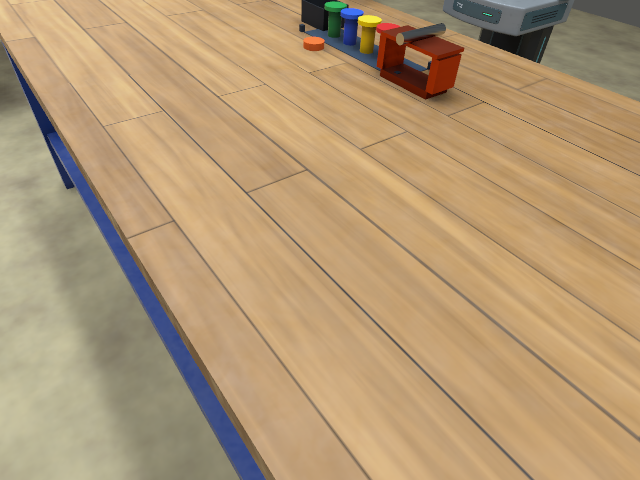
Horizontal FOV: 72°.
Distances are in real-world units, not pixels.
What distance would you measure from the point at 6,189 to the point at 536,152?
2103 millimetres

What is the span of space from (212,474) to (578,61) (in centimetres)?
366.9

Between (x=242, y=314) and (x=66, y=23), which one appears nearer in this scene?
(x=242, y=314)

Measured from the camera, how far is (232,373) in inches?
18.67

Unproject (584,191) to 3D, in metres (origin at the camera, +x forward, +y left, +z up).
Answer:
(0.744, -0.444, 0.081)

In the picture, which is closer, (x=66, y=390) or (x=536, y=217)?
(x=536, y=217)

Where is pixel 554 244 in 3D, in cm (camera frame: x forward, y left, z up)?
(64.4, -34.1, -0.7)

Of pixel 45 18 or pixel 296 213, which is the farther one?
pixel 45 18

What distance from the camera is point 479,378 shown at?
0.481 meters

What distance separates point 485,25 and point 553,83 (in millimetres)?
420

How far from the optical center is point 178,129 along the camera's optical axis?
84.6 centimetres

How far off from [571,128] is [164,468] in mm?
1240

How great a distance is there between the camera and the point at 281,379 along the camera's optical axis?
47.1 centimetres

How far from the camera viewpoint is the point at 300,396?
0.458 m

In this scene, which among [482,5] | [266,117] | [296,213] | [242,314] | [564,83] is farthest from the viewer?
[482,5]

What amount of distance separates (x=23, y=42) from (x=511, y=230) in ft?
4.110

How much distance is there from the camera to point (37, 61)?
41.53 inches

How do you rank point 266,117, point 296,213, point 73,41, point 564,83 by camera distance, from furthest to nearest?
point 73,41, point 564,83, point 266,117, point 296,213

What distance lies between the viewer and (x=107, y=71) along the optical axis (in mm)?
1028

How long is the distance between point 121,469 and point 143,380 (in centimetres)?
24.8

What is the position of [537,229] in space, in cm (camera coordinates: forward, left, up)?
(66.7, -32.7, 1.6)

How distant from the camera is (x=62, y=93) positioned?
938mm

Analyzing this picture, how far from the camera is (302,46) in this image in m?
1.190
